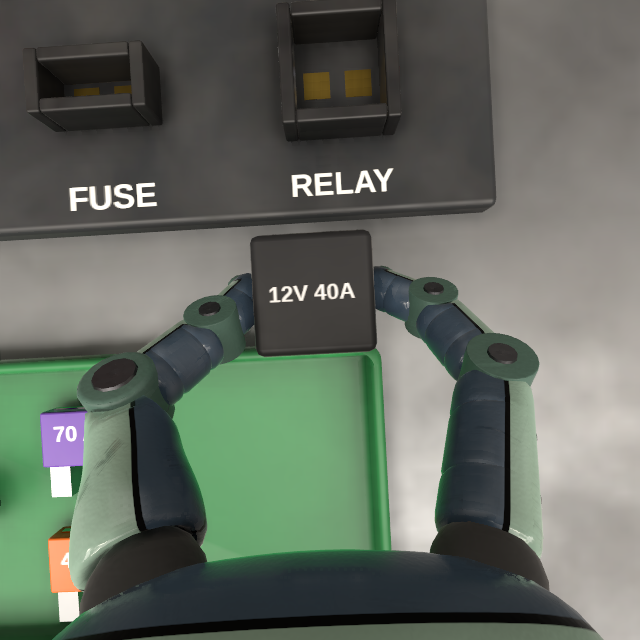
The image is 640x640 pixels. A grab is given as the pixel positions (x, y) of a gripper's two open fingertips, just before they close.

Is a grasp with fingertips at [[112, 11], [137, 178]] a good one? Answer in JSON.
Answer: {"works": true}

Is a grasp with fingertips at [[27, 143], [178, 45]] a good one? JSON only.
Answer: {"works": true}

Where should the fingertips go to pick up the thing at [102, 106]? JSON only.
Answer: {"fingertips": [[99, 34], [105, 155]]}

